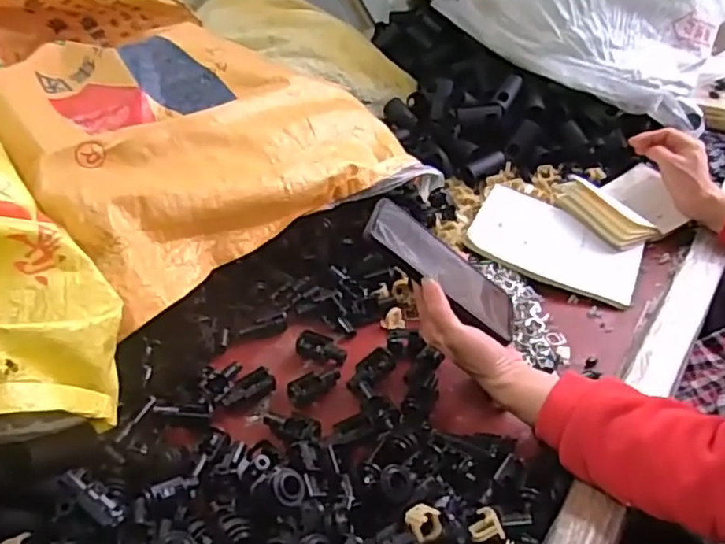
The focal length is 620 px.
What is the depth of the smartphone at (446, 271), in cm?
56.3
